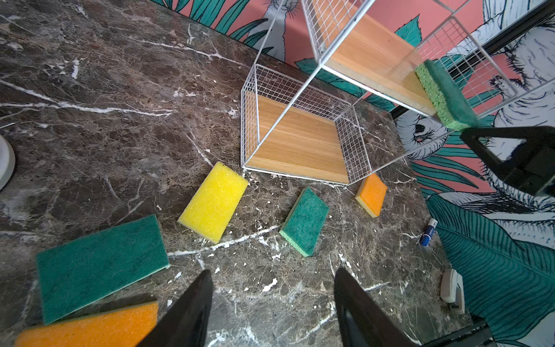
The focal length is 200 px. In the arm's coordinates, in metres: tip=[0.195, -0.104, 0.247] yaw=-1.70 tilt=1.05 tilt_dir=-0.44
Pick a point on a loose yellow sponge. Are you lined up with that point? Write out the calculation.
Loose yellow sponge: at (213, 202)
Going straight down, the gripper lands at: (189, 282)
Gap right in the picture ≈ 0.013 m
Gap up in the picture ≈ 0.108 m
Picture right, in the arm's axes = (cos(yaw), sin(yaw)) = (cos(-1.70), sin(-1.70)) = (-0.129, -0.992)
Picture up, in the arm's axes = (-sin(yaw), cos(yaw)) = (0.992, -0.129)
Move = gap right × picture right + gap up × picture up = 0.013 × (-0.129, -0.992) + 0.108 × (0.992, -0.129) = (0.105, -0.027) m
Goal = tip + move = (0.195, -0.104) + (0.105, -0.027) = (0.300, -0.131) m
Distance to move = √(0.105² + (-0.027)²) = 0.108 m
Lined up (within 0.02 m)? 0.108 ≥ 0.02, so no
